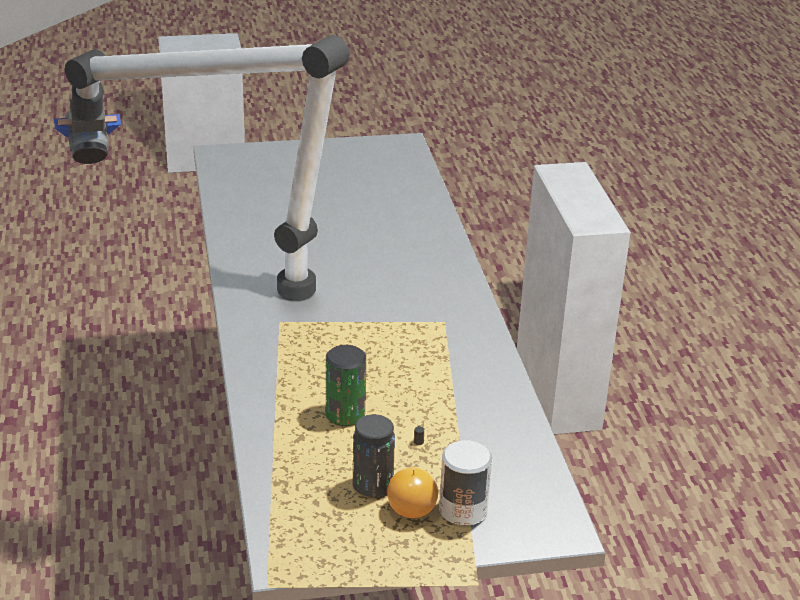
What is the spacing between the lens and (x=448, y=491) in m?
2.04

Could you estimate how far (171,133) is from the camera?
180.39 inches

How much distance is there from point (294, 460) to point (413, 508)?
239 millimetres

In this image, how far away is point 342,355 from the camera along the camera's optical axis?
2.22 m

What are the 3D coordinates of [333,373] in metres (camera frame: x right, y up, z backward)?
(-0.106, -0.117, -2.204)

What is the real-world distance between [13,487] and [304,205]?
1.31 meters

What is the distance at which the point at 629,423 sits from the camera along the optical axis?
3610 mm

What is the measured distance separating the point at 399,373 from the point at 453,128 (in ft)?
8.98

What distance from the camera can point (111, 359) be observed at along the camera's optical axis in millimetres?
3773

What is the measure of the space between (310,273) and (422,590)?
888mm

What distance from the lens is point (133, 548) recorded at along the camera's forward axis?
3.17m

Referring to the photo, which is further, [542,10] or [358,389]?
[542,10]

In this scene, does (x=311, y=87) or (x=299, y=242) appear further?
(x=299, y=242)

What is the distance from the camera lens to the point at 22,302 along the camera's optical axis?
13.089ft

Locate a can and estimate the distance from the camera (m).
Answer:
(465,482), 2.020 m

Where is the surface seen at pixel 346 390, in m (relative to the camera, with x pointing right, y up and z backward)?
(-0.085, -0.144, -2.215)

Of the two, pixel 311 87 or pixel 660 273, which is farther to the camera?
pixel 660 273

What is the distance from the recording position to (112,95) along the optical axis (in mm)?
5150
